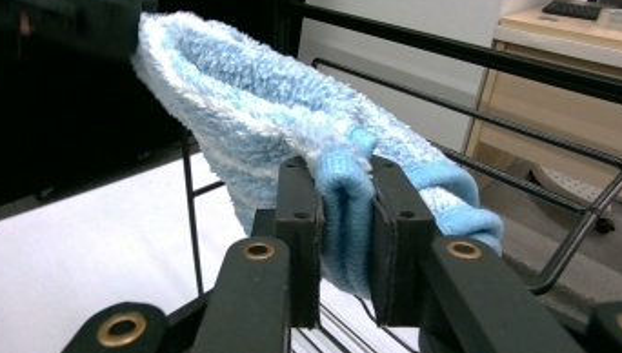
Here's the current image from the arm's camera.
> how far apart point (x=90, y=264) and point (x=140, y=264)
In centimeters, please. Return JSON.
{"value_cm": 5.7}
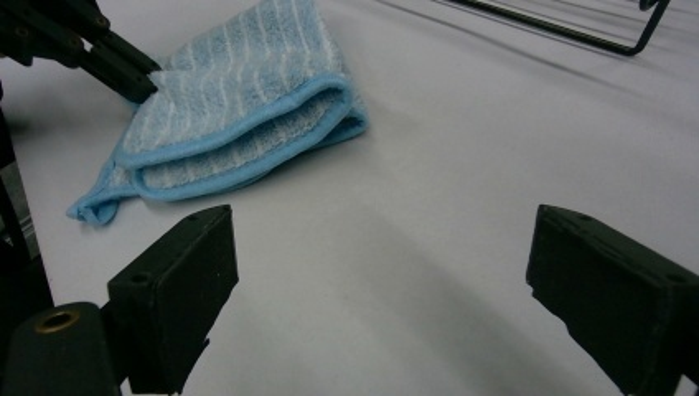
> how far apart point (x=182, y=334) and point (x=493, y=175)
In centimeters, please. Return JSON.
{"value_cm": 14.8}
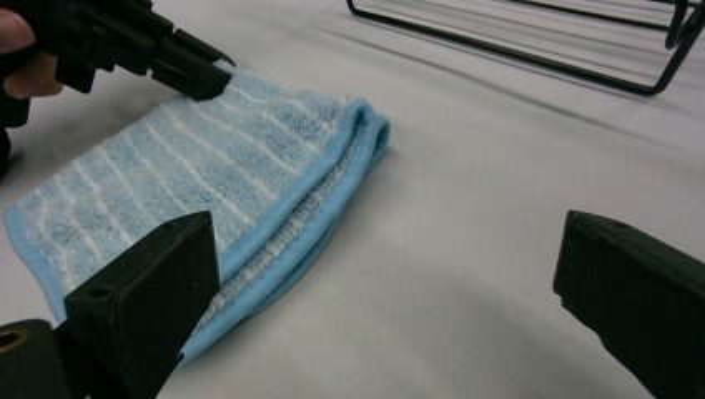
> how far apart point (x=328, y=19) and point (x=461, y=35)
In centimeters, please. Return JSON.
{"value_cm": 10.8}
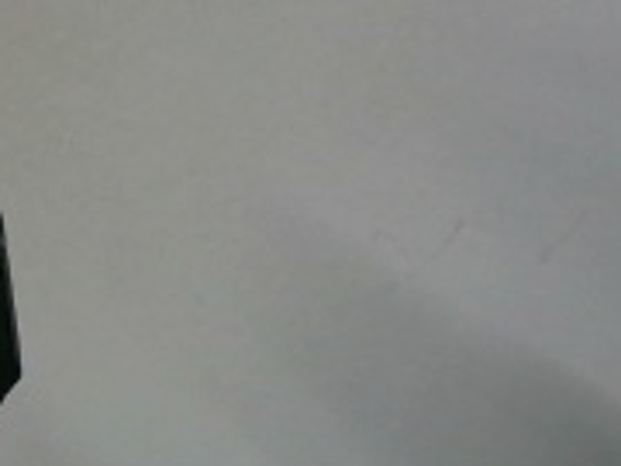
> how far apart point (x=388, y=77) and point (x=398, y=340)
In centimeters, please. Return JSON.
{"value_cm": 7.0}
